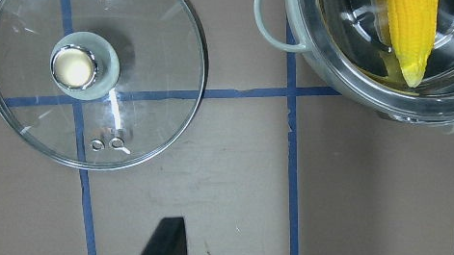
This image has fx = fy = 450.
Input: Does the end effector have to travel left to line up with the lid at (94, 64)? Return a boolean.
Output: True
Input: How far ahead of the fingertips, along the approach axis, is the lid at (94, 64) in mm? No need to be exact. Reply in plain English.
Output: 287 millimetres in the pointing direction.
